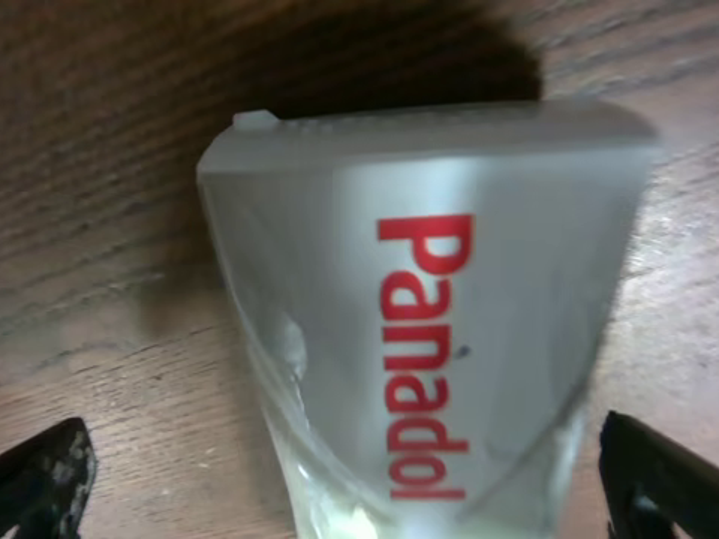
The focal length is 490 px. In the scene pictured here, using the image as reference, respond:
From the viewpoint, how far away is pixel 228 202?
2.59 inches

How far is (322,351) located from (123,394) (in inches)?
2.48

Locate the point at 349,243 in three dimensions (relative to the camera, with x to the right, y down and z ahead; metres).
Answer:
(-0.001, -0.003, 0.064)

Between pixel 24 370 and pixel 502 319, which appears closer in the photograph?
pixel 502 319

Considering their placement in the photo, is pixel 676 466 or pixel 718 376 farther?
pixel 718 376

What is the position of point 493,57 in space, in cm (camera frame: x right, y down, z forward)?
(2.0, -3.2, 7.4)

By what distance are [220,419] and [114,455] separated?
0.030 m

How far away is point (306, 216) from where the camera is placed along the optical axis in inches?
2.49

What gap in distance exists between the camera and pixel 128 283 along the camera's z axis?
94mm

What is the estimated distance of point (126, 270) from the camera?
3.63 inches

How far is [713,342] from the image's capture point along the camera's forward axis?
0.103m

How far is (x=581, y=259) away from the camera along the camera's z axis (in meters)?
0.067

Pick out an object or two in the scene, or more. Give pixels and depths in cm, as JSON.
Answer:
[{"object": "panadol box", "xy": [430, 285], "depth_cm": 6.6}]

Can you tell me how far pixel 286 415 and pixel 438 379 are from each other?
0.027 meters

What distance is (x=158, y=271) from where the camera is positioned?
0.303 ft

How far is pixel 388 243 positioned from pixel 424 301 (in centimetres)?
1.0

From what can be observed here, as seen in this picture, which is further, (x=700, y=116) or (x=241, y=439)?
(x=241, y=439)

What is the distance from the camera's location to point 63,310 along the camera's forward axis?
9.7 cm
